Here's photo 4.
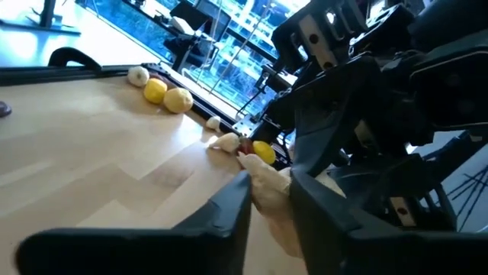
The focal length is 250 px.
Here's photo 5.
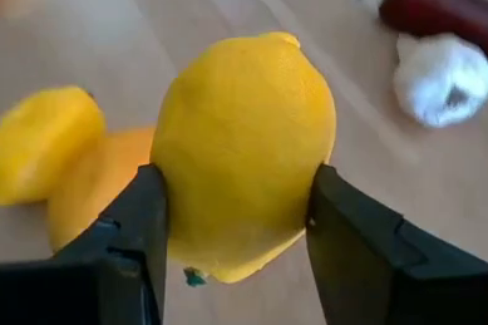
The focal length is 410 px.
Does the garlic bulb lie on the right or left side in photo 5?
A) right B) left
A
